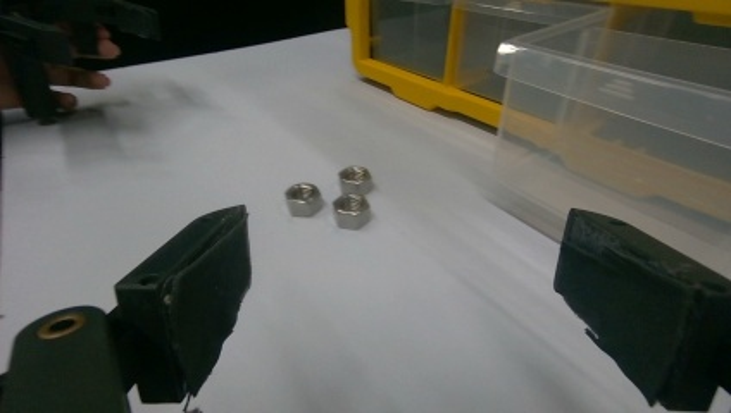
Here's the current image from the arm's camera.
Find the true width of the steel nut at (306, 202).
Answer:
Probably around 2.0 cm.
